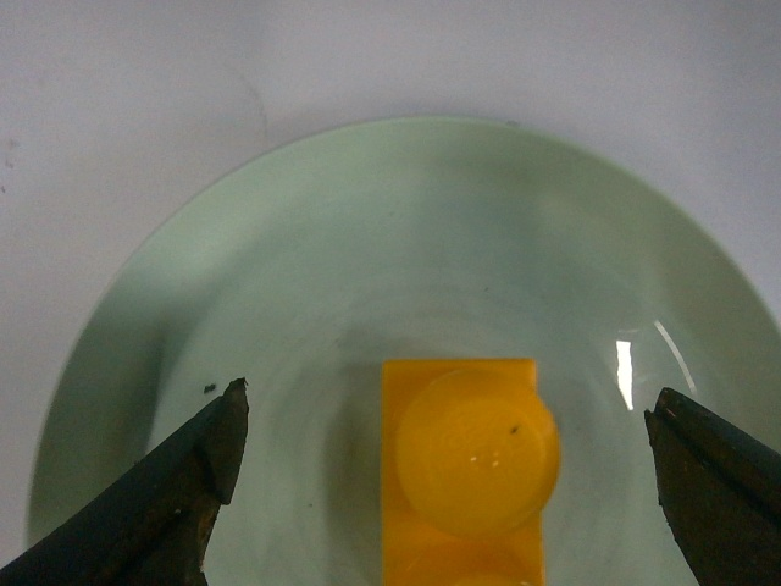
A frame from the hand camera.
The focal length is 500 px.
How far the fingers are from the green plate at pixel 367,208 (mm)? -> approximately 62 millimetres
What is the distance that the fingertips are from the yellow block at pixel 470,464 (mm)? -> approximately 23 millimetres
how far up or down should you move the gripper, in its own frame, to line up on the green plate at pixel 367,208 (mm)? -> up: 25 millimetres
